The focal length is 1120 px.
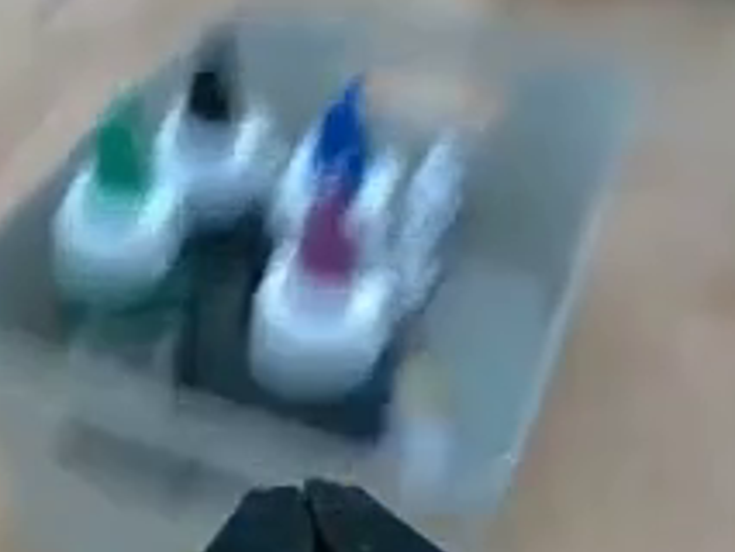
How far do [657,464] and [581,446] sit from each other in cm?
2.2

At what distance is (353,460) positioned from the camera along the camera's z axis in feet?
0.762

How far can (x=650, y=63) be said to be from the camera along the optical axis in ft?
1.857

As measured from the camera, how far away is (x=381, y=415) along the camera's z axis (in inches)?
9.52

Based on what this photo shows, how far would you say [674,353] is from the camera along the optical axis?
39.6 centimetres

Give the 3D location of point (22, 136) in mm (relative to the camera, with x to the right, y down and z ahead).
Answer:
(-149, -61, 469)

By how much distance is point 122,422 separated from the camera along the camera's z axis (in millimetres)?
239

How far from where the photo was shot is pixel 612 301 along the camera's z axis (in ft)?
1.364

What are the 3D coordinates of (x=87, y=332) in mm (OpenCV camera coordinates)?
(-70, 14, 271)

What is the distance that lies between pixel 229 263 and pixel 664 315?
0.191m

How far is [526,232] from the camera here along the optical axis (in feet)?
1.335

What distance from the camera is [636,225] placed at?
45.6 cm

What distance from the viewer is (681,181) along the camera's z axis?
1.588ft

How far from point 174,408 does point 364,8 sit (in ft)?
1.314

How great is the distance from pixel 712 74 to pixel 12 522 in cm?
40.5

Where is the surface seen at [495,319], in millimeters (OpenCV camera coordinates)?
(42, 15, 397)

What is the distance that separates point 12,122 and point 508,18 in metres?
0.264
